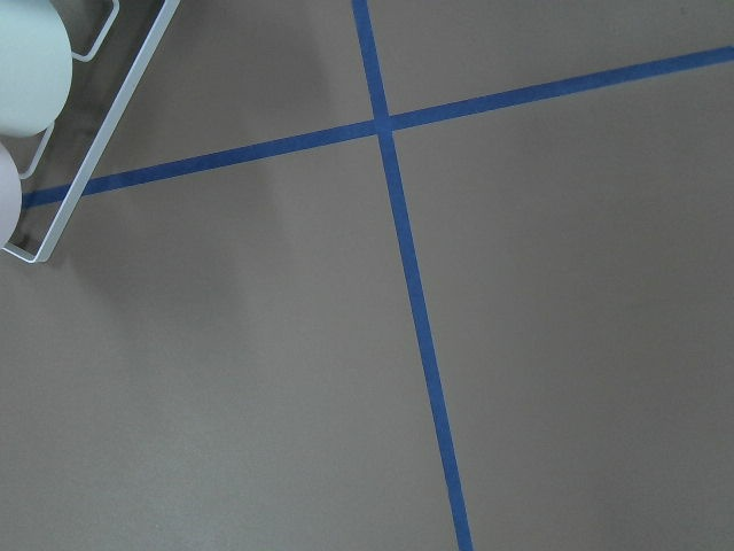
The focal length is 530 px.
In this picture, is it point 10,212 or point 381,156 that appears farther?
point 381,156

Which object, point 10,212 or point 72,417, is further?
point 72,417

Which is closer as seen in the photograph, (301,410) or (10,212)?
(10,212)

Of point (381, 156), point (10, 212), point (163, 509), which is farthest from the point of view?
point (163, 509)

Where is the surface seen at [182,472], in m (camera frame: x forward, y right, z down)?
(0.379, -0.131, 0.138)

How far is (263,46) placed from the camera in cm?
35.3

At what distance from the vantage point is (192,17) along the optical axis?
0.352 metres

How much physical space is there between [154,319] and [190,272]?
1.66 inches

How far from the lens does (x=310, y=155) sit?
1.177ft

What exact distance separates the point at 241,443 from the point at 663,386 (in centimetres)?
29.6

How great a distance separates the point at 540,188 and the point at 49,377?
364 millimetres

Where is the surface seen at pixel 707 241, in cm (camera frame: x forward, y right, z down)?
(35.8, 22.8, -2.5)

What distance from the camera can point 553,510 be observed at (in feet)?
1.233

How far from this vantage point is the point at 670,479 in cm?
37.2

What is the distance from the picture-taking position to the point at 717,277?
360mm

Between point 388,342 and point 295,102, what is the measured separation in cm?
17.3

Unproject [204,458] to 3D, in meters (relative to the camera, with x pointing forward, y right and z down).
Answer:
(0.378, -0.115, 0.127)

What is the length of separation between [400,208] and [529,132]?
0.323ft

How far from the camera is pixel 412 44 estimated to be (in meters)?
0.351

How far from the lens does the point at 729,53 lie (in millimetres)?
347

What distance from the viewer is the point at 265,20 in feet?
1.153

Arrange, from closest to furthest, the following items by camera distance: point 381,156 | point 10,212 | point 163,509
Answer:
point 10,212 → point 381,156 → point 163,509

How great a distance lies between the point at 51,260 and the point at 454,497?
32.6 centimetres
